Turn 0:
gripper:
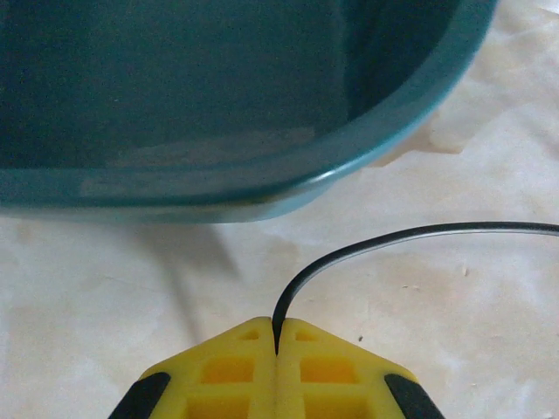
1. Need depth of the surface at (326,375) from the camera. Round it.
7 cm, roughly.
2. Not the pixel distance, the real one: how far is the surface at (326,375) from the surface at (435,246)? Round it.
Approximately 6 cm.
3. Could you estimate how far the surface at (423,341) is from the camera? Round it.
10 cm, roughly.
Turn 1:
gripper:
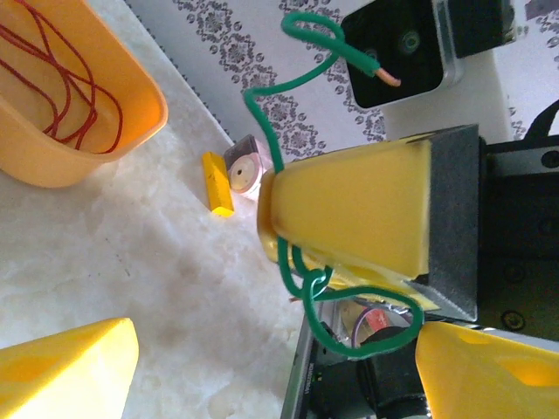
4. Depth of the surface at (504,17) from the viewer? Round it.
It's 12 cm away.
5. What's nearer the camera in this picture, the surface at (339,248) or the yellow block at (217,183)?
the surface at (339,248)
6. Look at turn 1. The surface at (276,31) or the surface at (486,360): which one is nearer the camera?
Going with the surface at (486,360).
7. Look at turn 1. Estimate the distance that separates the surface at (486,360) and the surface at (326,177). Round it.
Straight line: 5 cm.
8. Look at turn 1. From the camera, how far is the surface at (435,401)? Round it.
Somewhere near 9 cm.
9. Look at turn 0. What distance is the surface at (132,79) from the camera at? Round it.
12 cm from the camera.
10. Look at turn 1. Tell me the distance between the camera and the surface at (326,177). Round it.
I'd estimate 8 cm.
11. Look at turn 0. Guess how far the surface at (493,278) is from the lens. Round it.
The depth is 11 cm.
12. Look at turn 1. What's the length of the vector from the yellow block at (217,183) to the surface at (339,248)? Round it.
Roughly 38 cm in a straight line.
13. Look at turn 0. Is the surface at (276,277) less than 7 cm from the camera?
No.
